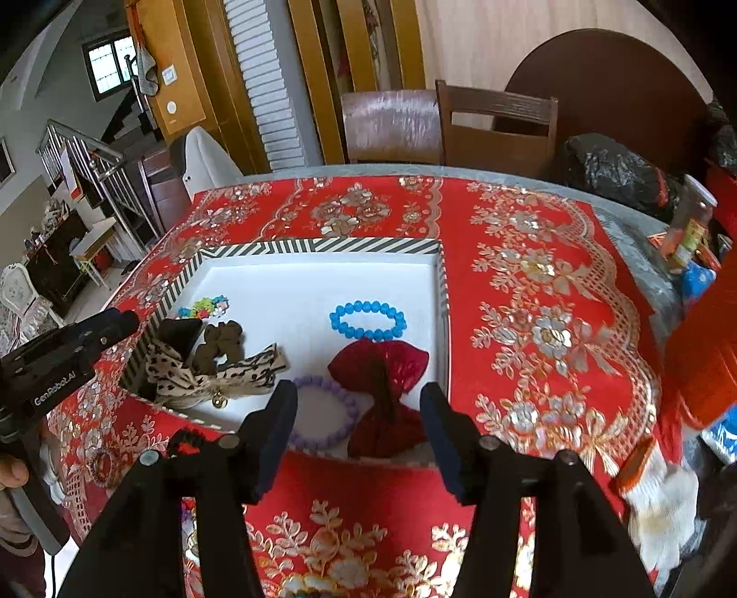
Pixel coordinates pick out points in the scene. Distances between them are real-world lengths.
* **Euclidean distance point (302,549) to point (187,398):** 6.6 inches
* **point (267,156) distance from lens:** 42.3 inches
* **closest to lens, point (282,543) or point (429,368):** point (282,543)
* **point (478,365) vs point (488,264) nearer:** point (478,365)
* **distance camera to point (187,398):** 8.7 inches
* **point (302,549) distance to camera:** 6.0 inches
